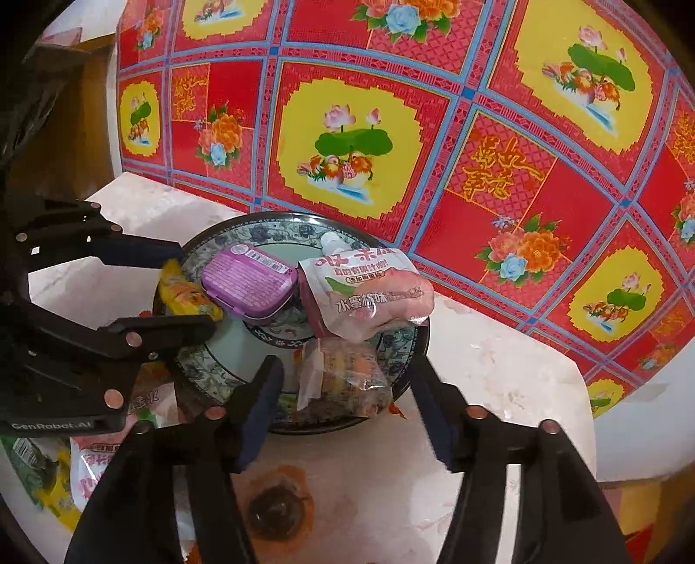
Question: Between the surface at <500, 203> and the surface at <355, 71>, what's the distance in centimeters? Tell me briefly.
Answer: It's about 14.0 centimetres.

Question: The surface at <504, 250> from the surface at <382, 214>, distance in centimeters? Tell me briefly.
Answer: Roughly 10.5 centimetres in a straight line.

Question: Tell me the distance from the viewpoint to the surface at <195, 390>. [centimeters] Tell me briefly.
Answer: Looks like 10.6 centimetres.

Question: Estimate how far from the lens the surface at <500, 203> is. [centimeters] Tell me briefly.
Answer: Roughly 16.5 centimetres.

Question: Which lies at a shorter distance from the camera: the surface at <504, 250> or the surface at <355, 71>? Tell me briefly.
Answer: Looks like the surface at <355, 71>.

Question: In terms of depth, which comes first from the camera: the surface at <134, 314> or the surface at <382, 214>? Tell me briefly.
Answer: The nearer one is the surface at <134, 314>.

Question: So how far away from us is the surface at <245, 363> in this picture in centimeters? Tell me briefly.
Answer: That's 13.5 centimetres.

